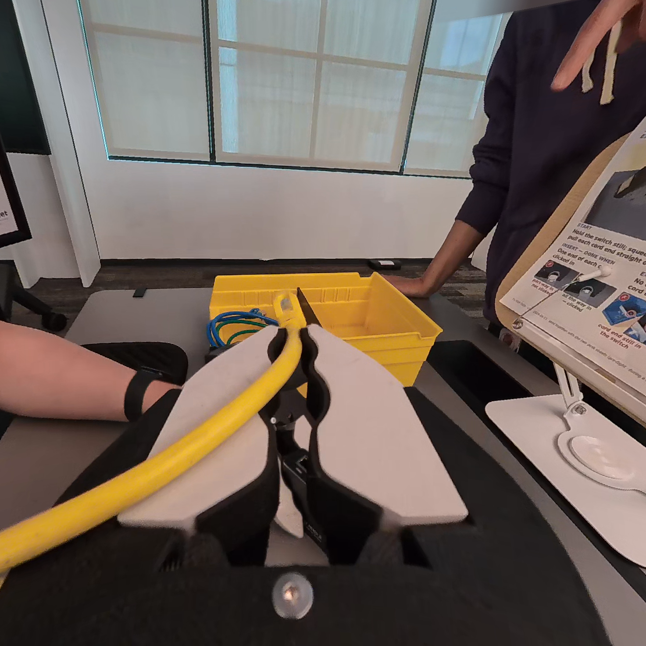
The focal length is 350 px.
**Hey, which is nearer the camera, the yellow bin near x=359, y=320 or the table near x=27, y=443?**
table

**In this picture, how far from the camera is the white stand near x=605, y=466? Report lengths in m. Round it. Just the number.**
0.42

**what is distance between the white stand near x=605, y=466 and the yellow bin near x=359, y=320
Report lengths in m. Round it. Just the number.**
0.40

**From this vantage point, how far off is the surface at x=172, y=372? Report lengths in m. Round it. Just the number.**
0.47

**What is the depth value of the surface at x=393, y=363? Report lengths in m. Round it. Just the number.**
0.49

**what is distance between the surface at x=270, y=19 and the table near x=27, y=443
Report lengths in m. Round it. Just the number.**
2.95

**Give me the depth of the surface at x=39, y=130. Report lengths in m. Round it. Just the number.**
1.11

